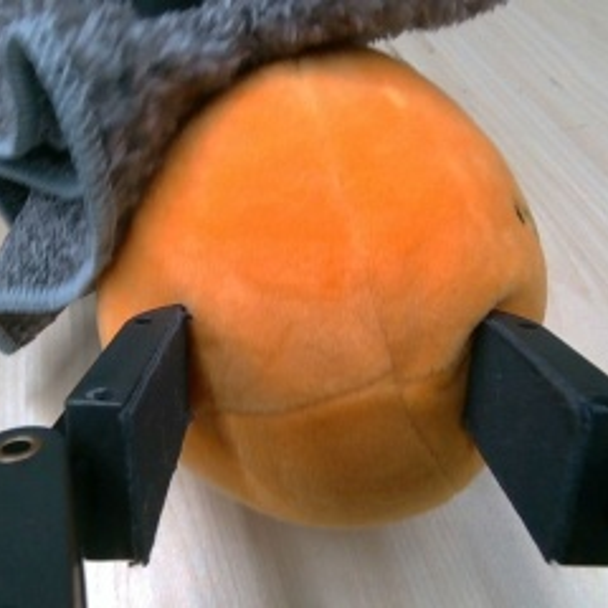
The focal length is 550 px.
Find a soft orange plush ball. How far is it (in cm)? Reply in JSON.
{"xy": [330, 231], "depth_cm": 8.8}
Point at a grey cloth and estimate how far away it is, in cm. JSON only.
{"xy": [62, 82], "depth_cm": 10.6}
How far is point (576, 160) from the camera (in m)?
0.289
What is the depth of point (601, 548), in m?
0.073
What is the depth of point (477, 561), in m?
0.167
